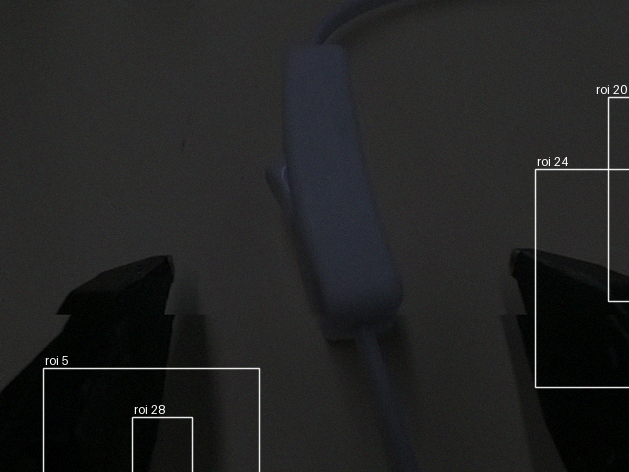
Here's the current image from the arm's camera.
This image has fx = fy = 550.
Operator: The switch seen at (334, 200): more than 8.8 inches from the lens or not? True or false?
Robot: False.
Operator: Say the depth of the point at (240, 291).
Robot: 4.7 inches.
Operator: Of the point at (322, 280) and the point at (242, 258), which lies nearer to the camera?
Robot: The point at (322, 280).
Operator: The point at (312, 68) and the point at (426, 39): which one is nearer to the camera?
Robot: The point at (312, 68).
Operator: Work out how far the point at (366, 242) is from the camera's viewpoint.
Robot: 3.8 inches.
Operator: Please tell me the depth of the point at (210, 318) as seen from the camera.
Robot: 4.6 inches.
